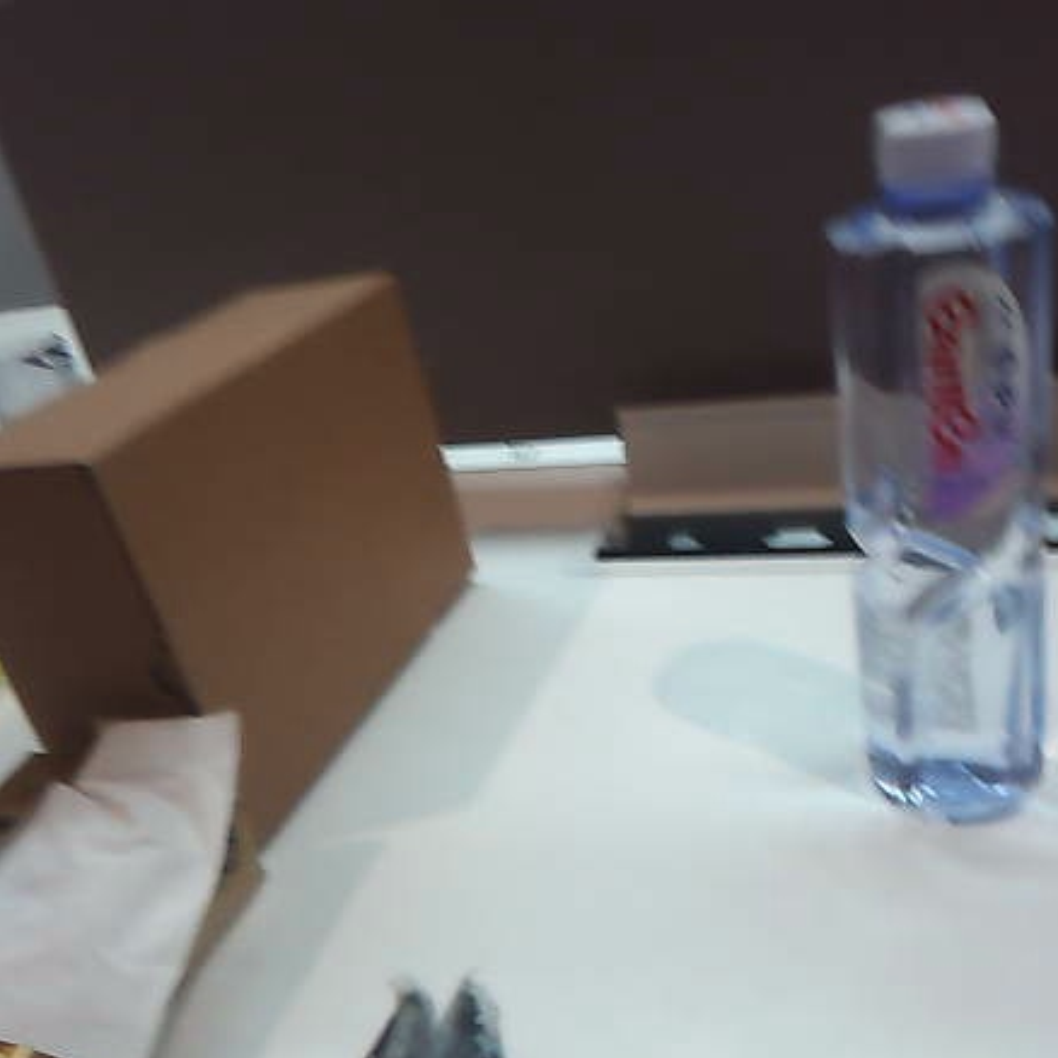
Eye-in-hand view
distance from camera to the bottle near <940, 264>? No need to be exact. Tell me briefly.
Measured from the camera, the bottle near <940, 264> is 31 centimeters away.
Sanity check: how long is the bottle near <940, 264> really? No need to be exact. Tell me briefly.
The true length of the bottle near <940, 264>, not its pixel size, is 24 centimeters.
